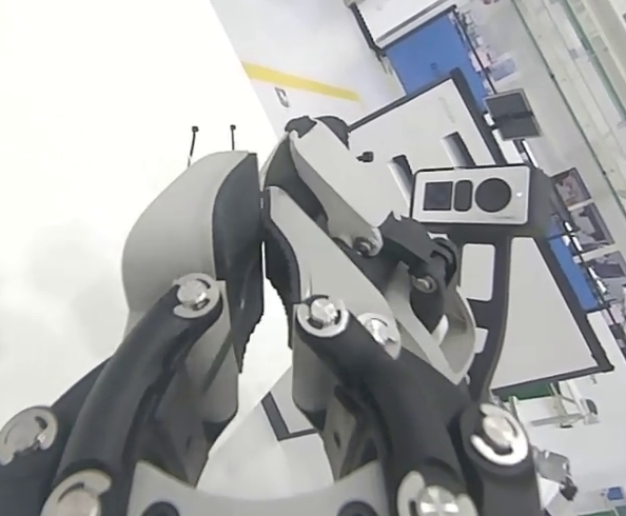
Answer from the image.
Where along the depth axis is the spot at (396, 83), counting from the camera?
(A) 7.41 metres
(B) 4.62 metres
B
Where along the depth axis is the spot at (260, 5), counting from the camera?
(A) 0.48 metres
(B) 5.11 metres
(C) 2.32 metres
(D) 1.06 metres
C
Where along the depth axis is the spot at (155, 68), counting from the camera?
(A) 0.73 metres
(B) 0.41 metres
B
